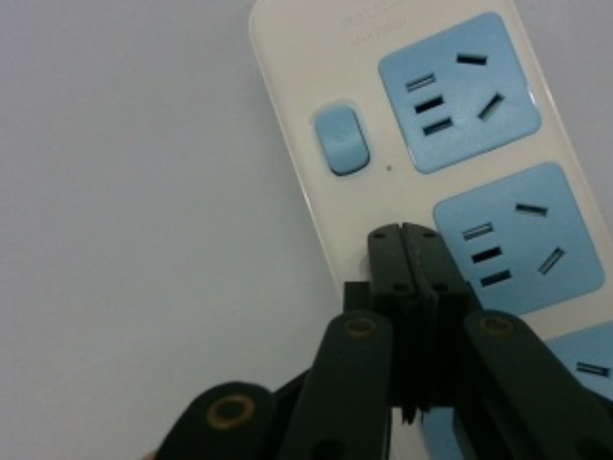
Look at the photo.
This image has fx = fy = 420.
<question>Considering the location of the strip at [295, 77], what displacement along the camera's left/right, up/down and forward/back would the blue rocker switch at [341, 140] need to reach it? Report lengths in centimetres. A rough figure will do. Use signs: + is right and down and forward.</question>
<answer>(-1, -2, 0)</answer>
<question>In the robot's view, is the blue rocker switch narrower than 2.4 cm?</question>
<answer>Yes</answer>
